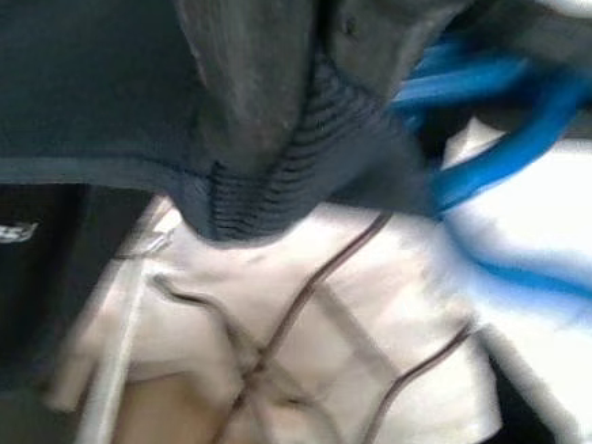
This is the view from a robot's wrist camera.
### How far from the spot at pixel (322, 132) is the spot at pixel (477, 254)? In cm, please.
About 6.8 cm, straight-line.

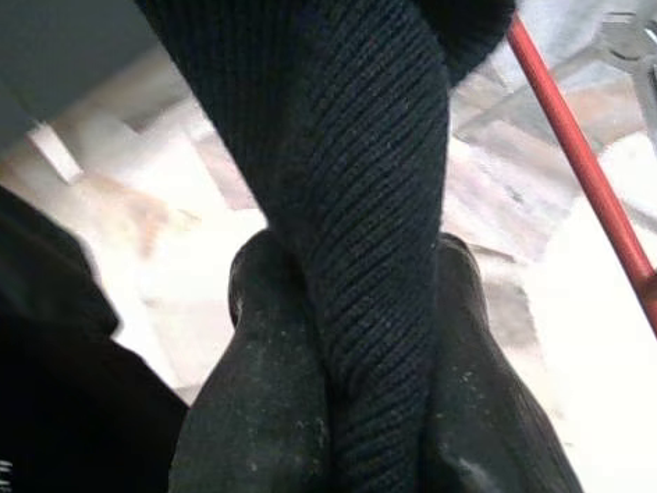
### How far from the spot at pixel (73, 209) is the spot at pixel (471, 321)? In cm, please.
About 98.5 cm, straight-line.

